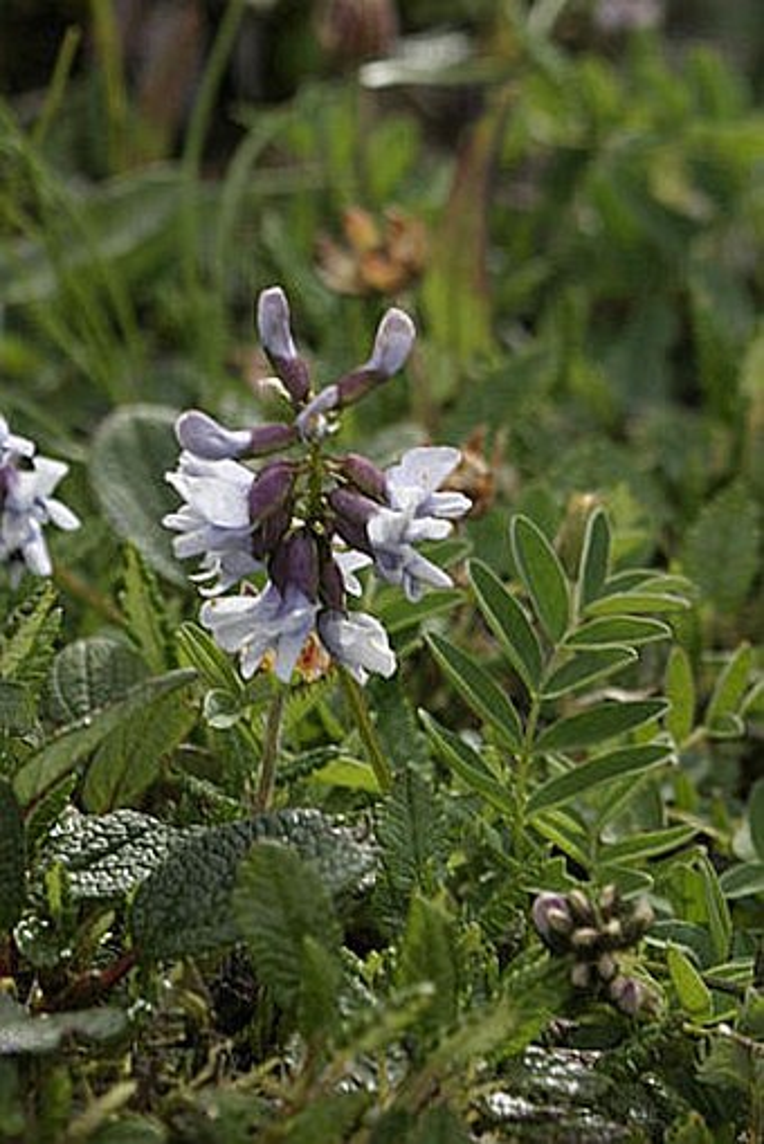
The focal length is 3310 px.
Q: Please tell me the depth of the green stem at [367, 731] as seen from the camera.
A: Roughly 32.9 centimetres from the viewpoint.
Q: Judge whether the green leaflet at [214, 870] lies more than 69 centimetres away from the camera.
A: no
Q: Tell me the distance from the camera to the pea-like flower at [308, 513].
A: 31.3 centimetres.
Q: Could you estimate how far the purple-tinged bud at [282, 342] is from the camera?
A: I'd say 31.4 centimetres.
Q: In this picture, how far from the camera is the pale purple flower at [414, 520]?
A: The camera is 31.1 centimetres from the pale purple flower at [414, 520].
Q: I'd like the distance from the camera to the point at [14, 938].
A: 31.5 centimetres.
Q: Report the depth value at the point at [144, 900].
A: The camera is 30.9 centimetres from the point at [144, 900].
